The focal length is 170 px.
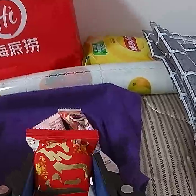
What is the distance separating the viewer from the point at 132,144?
17.1cm

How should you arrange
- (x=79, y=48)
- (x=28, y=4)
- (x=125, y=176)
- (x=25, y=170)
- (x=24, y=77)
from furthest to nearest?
(x=79, y=48)
(x=24, y=77)
(x=28, y=4)
(x=125, y=176)
(x=25, y=170)

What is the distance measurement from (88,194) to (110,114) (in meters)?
0.14

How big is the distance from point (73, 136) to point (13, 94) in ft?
0.61

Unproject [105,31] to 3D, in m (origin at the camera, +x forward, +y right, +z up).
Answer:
(0.374, 0.022, 0.158)

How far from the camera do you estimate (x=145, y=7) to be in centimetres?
33.8

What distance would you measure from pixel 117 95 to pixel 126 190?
0.17 meters

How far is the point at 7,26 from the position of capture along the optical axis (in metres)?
0.23

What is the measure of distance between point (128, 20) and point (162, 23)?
89 mm

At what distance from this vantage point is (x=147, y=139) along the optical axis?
0.22 m

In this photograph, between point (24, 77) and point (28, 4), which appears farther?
point (24, 77)

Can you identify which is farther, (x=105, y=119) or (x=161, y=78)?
(x=161, y=78)

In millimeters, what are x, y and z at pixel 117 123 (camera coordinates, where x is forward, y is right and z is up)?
(201, 24, -30)

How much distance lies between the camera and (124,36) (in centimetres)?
36.0

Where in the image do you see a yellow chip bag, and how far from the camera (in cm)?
(117, 49), 31.8 cm

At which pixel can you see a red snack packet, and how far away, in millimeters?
(63, 163), 95 millimeters

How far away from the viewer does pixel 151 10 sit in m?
0.34

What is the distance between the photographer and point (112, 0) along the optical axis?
0.33 meters

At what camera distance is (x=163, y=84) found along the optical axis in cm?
26.4
